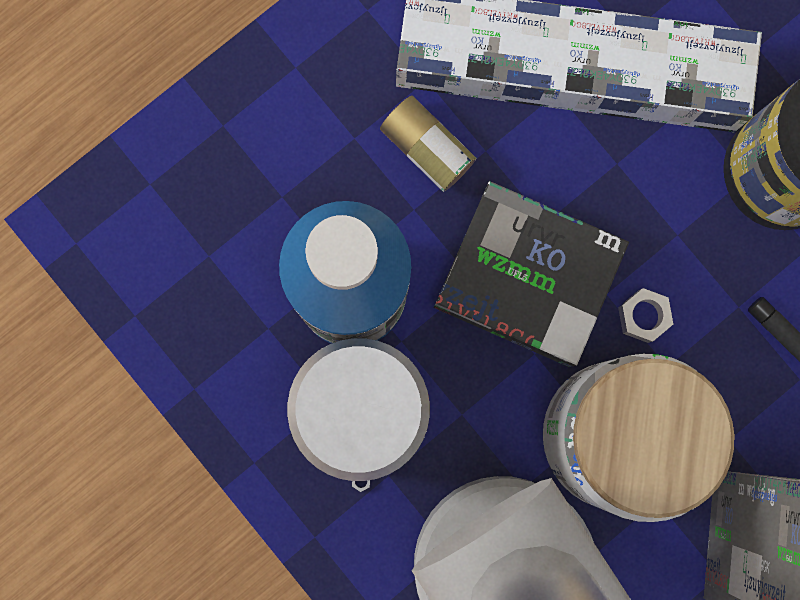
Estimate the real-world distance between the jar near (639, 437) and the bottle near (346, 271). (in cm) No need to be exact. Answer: approx. 17 centimetres
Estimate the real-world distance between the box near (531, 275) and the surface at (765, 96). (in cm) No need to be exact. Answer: approx. 18 centimetres
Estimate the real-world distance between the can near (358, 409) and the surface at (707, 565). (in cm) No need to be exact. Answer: approx. 24 centimetres
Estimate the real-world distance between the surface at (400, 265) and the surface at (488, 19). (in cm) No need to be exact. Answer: approx. 18 centimetres
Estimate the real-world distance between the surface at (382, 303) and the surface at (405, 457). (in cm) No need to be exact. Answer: approx. 7 centimetres
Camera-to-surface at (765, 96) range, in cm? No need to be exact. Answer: approx. 75 centimetres
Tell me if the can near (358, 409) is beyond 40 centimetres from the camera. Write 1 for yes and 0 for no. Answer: 1
